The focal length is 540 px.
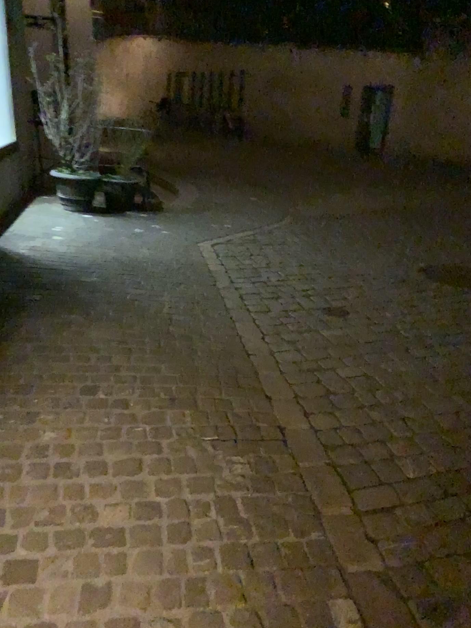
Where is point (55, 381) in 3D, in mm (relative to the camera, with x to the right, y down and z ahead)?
(-831, 313, 2512)

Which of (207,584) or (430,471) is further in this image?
(430,471)

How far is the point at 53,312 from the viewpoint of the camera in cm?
327

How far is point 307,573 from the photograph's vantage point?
163 centimetres

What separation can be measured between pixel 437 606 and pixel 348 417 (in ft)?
3.24

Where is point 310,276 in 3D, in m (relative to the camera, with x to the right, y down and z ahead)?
(0.63, -0.32, 4.60)

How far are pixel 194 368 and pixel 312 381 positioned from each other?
611 mm

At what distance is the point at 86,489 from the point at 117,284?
2.19m

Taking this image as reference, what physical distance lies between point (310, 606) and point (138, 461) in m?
0.82

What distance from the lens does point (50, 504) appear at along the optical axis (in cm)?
179

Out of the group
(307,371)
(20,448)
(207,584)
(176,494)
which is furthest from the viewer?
(307,371)

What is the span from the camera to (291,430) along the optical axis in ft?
7.72

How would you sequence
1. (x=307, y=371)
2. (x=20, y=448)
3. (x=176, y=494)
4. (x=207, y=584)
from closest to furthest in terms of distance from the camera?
(x=207, y=584) < (x=176, y=494) < (x=20, y=448) < (x=307, y=371)

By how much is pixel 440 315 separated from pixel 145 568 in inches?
111

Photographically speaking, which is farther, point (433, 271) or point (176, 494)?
point (433, 271)

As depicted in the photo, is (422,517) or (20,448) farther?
(20,448)

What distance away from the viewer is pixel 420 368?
2.97 meters

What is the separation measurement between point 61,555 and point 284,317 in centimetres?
231

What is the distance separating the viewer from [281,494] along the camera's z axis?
6.41ft

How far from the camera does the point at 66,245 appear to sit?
458cm

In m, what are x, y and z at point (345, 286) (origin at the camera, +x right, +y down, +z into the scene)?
(0.89, -0.22, 4.35)

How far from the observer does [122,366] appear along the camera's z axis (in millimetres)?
2723

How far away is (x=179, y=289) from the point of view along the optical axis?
3.96 m
